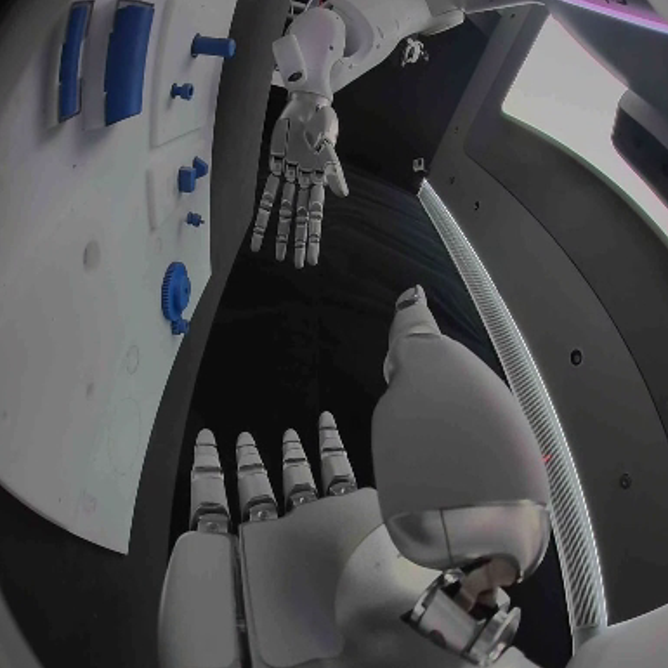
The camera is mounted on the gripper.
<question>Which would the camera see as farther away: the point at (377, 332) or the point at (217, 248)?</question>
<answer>The point at (377, 332)</answer>
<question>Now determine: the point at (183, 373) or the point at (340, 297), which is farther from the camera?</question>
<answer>The point at (340, 297)</answer>
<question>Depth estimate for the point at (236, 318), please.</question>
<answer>0.83 meters</answer>
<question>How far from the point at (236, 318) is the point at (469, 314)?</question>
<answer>1.57 meters</answer>
